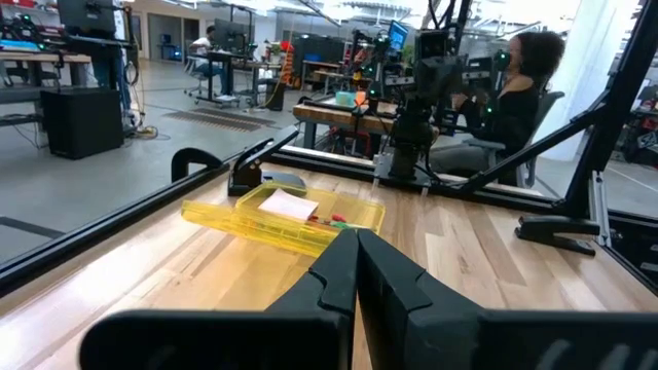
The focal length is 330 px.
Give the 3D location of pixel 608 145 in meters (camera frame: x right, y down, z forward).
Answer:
(0.537, -0.082, 0.638)

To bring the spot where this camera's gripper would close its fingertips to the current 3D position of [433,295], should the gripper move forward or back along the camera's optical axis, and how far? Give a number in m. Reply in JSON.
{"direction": "back", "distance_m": 0.046}

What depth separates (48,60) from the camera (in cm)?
295.6

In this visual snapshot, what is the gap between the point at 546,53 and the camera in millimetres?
1602

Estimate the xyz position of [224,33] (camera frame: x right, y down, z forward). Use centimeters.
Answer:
(-165.9, -240.5, 515.6)

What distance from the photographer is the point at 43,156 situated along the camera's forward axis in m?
2.969

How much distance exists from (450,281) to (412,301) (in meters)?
0.409

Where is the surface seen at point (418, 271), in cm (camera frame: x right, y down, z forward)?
(2.0, 1.9, 7.4)

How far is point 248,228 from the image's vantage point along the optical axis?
438 mm

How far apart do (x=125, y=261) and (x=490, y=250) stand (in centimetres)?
51.4

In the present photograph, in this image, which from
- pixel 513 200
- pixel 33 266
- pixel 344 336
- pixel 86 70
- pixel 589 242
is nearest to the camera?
pixel 344 336

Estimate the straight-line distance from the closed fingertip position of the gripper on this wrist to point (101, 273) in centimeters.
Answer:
36.7

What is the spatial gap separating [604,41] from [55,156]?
638.8 centimetres

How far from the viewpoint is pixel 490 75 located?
0.519 metres

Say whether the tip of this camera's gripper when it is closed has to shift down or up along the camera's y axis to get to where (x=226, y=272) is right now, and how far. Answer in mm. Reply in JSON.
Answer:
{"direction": "down", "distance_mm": 80}

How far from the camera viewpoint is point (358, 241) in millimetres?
94

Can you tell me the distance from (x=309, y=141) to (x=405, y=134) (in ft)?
4.276

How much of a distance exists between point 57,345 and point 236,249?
202 mm

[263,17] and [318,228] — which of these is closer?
[318,228]

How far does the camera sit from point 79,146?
2.988 meters

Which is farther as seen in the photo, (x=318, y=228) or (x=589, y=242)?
(x=589, y=242)

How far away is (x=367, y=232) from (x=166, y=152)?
3826mm

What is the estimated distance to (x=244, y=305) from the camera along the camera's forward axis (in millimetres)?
339

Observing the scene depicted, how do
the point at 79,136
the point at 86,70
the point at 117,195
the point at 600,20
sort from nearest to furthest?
1. the point at 117,195
2. the point at 79,136
3. the point at 86,70
4. the point at 600,20

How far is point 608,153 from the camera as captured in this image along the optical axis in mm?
643

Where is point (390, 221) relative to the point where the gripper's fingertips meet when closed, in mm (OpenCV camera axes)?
(93, 40, 471)
